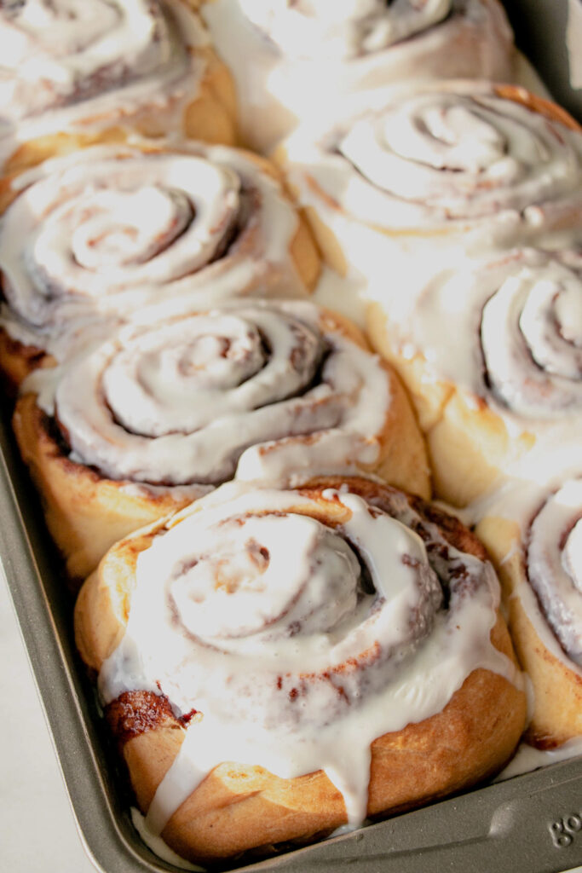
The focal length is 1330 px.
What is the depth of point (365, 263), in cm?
40.5
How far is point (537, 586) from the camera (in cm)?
32.8
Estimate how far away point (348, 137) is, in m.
0.429
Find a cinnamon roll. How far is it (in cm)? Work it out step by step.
Pixel: (298, 662)
Edge pixels: (100, 680), (508, 642)
Size in the image = sqrt((508 - 100)^2 + (680 - 642)^2) = 410 px
Actual size ≈ 9.3 cm
Distance from the camera = focal length * actual size / size in the image = 1330 * 9.3 / 410 = 30.2 cm
